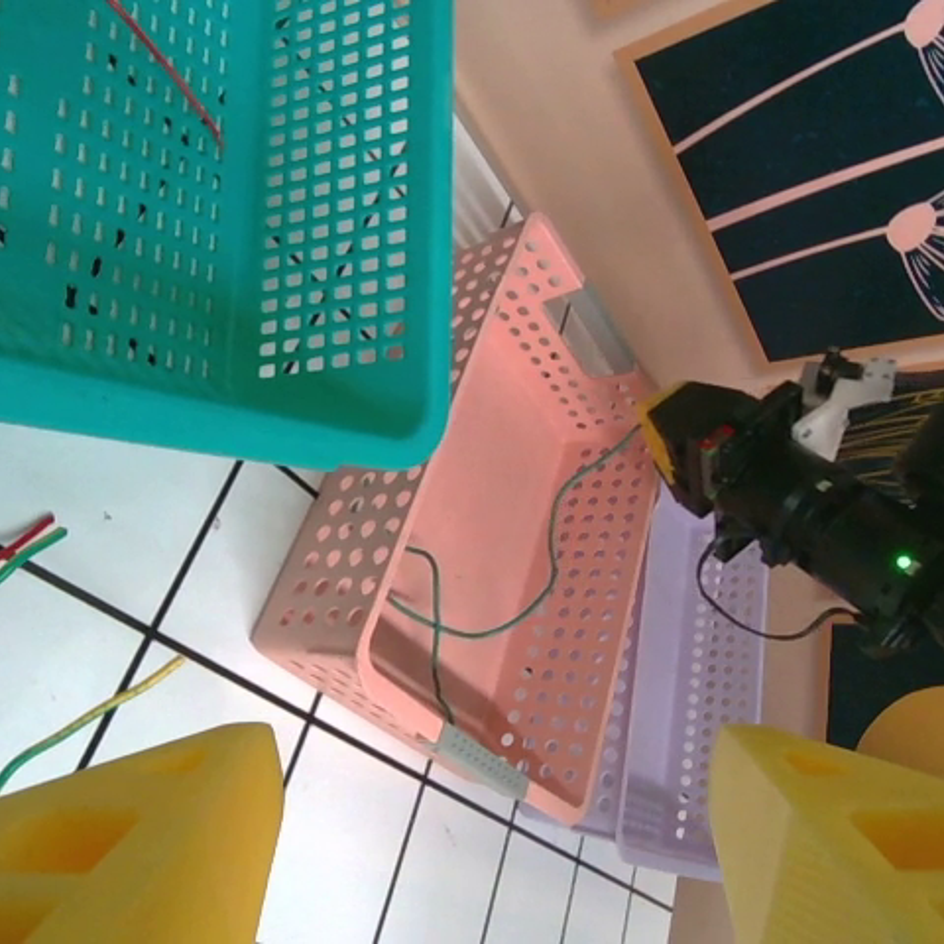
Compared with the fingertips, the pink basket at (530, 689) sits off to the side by 0.03m right.
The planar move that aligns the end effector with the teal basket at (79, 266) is 0.17m left and 0.01m up.
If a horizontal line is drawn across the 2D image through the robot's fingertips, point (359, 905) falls below it.
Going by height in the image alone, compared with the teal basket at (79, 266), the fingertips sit lower.
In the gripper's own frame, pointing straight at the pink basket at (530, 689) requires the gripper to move down.
